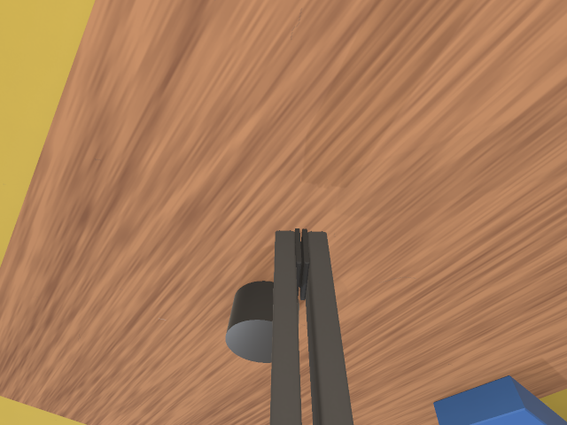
### Length of the straight line joining point (423, 175) and the cylinder seen at (252, 322)? Round it.
10 cm

### The cylinder seen at (252, 322) closer than 11 cm to the lens? Answer yes or no.
No

### Between point (321, 174) and point (458, 290), what's closest to the camera?
Point (321, 174)

### So how far away from us is point (423, 175) in this picture? Round it.
14 cm

### How far is point (505, 326) from where the picture was taken? Round it.
20 cm

### Could you estimate how far point (138, 50) is from the camera? Round it.
12 cm

### what is distance of point (534, 303) to the camera
Round it.
18 cm

### For this image, determine the depth of point (142, 235). Round it.
17 cm

